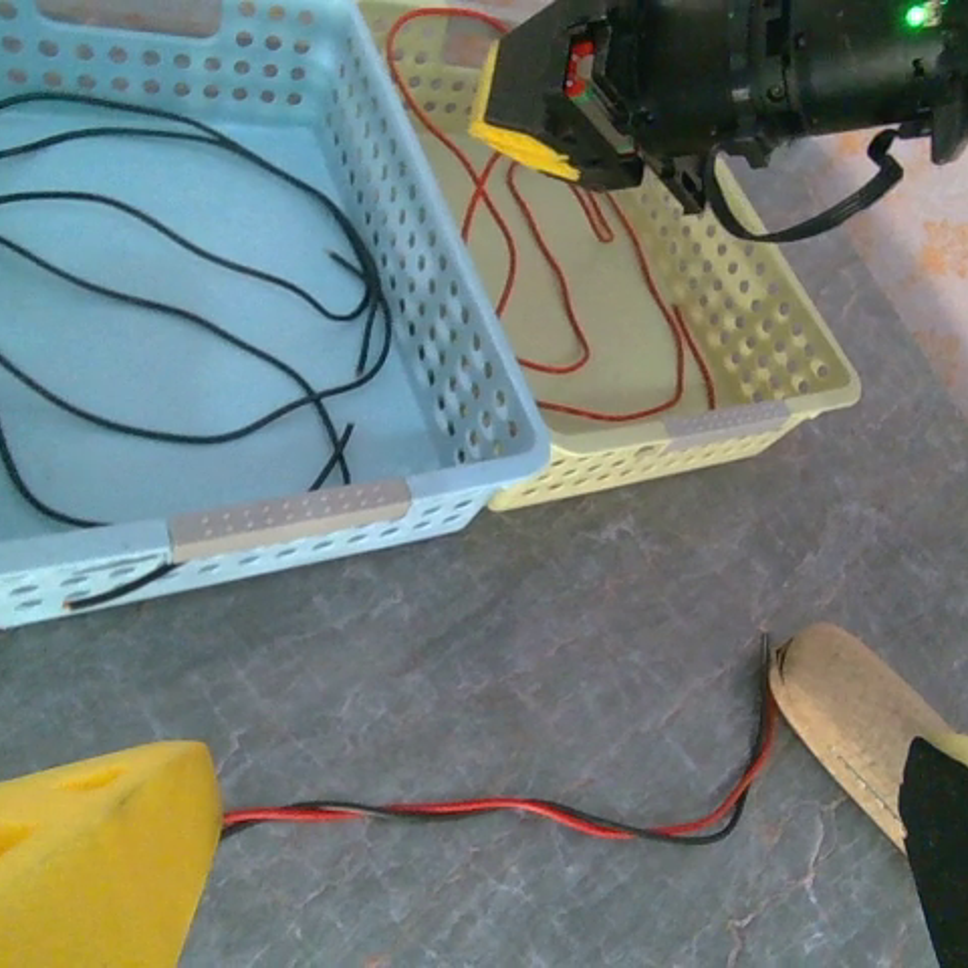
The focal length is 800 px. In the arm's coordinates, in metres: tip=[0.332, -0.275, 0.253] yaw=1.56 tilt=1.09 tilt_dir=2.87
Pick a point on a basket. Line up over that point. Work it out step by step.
Basket: at (285, 75)
Where the gripper would land: (262, 919)
Offset right in the image ≈ -0.069 m (measured in the arm's xy plane; from this camera angle, the point appears right of the landing spot)
Offset up in the image ≈ 0.399 m
Image right, in the arm's axes = (cos(yaw), sin(yaw)) = (cos(1.56), sin(1.56)) = (0.011, 1.000)
Image up, in the arm's axes = (-sin(yaw), cos(yaw)) = (-1.000, 0.011)
Move = offset right * image right + offset up * image up = -0.069 * (0.011, 1.000) + 0.399 * (-1.000, 0.011) = (-0.400, -0.065) m
New position = tip + move = (0.332, -0.275) + (-0.400, -0.065) = (-0.068, -0.340) m
Length of the move = sqrt((-0.400)^2 + (-0.065)^2) = 0.405 m
Lined up before the move (within 0.02 m)? 0.405 >= 0.02, so no
